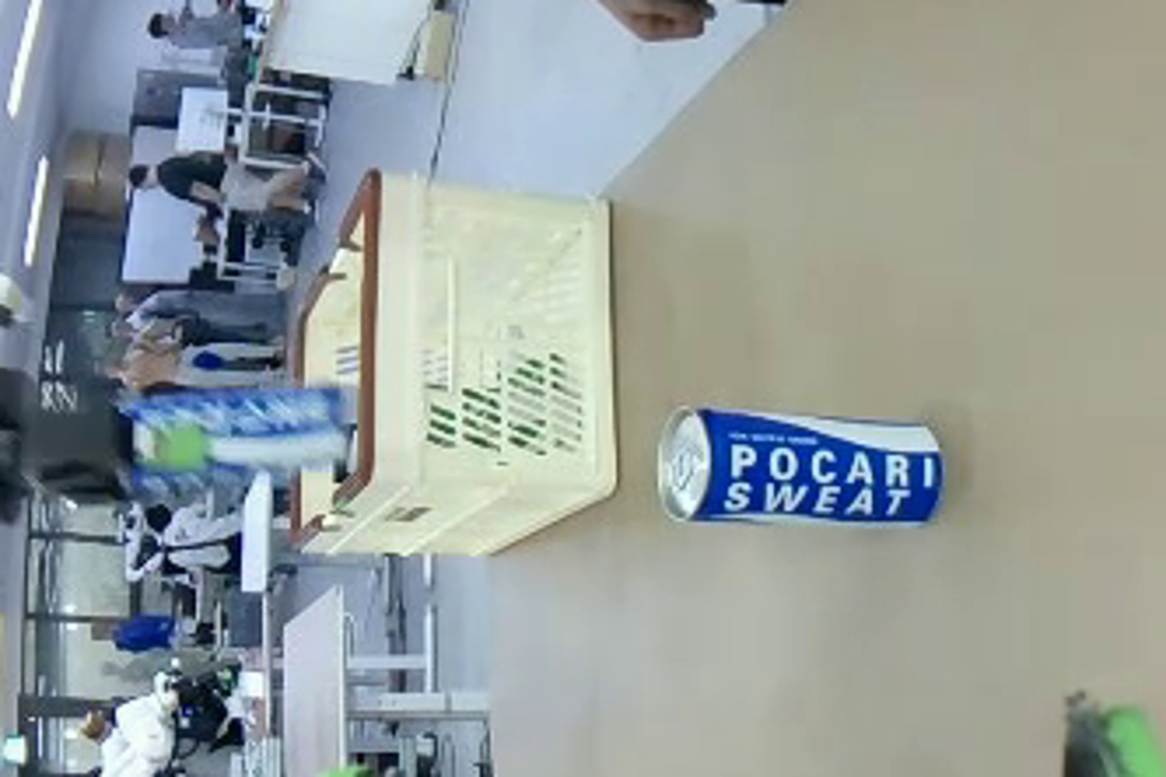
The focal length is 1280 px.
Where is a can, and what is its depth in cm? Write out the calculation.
Location: (803, 467)
Edge pixels: (801, 418), (801, 523)
Size in pixels = 523 - 418 = 105 px
Actual size ≈ 4.9 cm
Distance = focal length · actual size / size in pixels = 1280 · 4.9 / 105 = 59.7 cm
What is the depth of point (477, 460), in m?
0.860
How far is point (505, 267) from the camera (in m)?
0.903
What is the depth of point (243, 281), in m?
5.127
